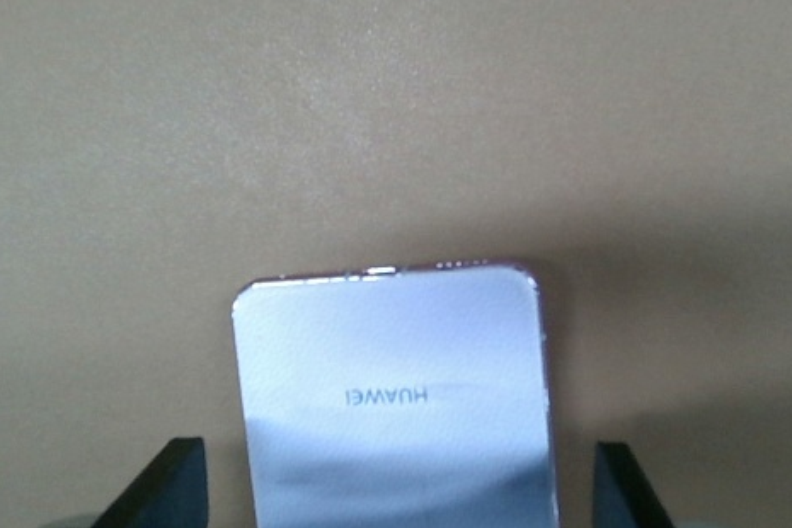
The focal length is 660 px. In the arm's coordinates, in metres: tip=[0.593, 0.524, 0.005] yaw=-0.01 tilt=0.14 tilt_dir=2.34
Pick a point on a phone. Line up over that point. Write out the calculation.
Phone: at (397, 436)
Where the gripper would land: (407, 458)
Error right in the picture ≈ 0.000 m
Error up in the picture ≈ 0.009 m
Picture right, in the arm's axes = (cos(yaw), sin(yaw)) = (cos(-0.01), sin(-0.01)) = (1.000, -0.010)
Picture up, in the arm's axes = (-sin(yaw), cos(yaw)) = (0.010, 1.000)
Move = error right × picture right + error up × picture up = 0.000 × (1.000, -0.010) + 0.009 × (0.010, 1.000) = (0.000, 0.009) m
Target = tip + move = (0.593, 0.524) + (0.000, 0.009) = (0.593, 0.533) m
Length of the move = √(0.000² + 0.009²) = 0.009 m
Lined up before the move (within 0.02 m)? 0.009 < 0.02, so yes
